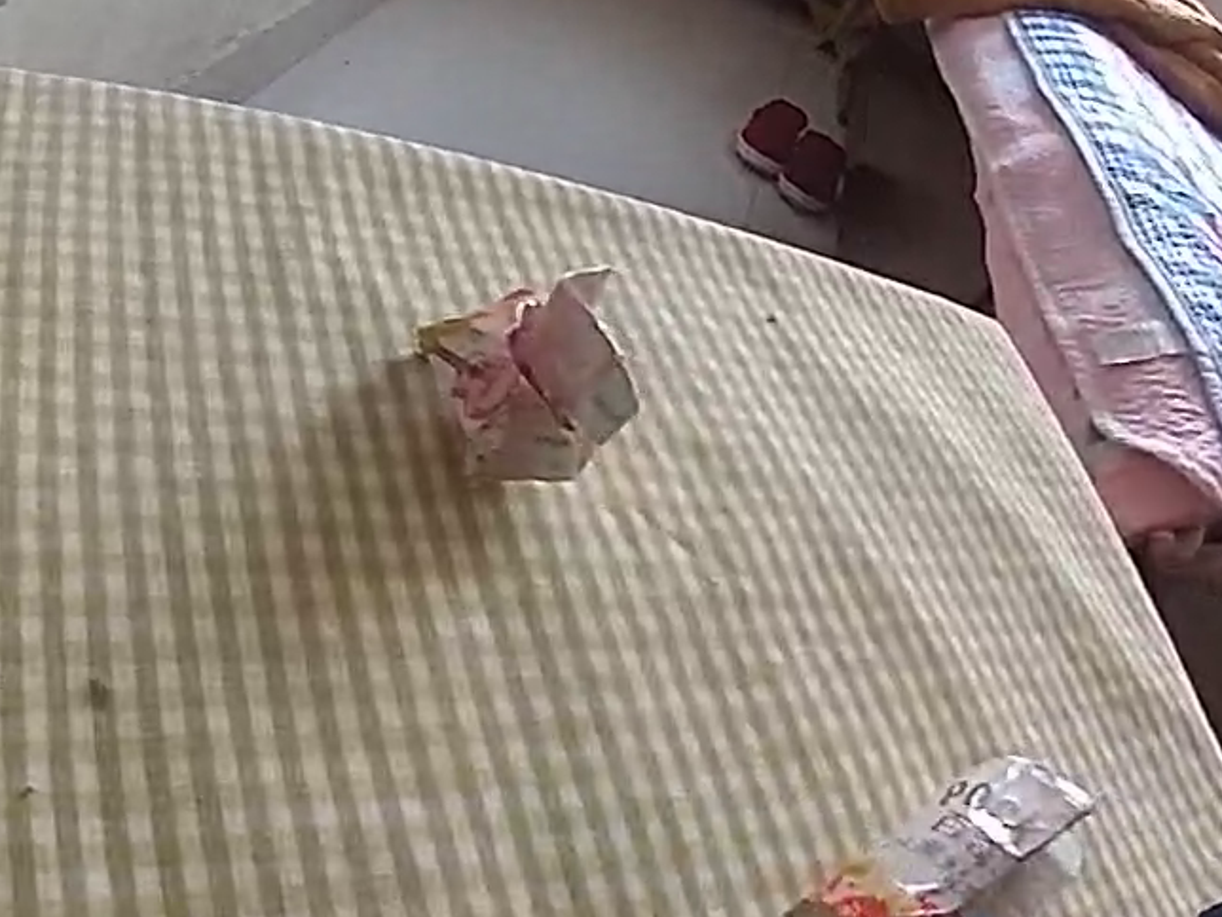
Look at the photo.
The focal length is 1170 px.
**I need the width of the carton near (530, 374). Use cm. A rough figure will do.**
Best guess: 5 cm.

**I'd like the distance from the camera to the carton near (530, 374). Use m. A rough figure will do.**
That's 0.31 m.

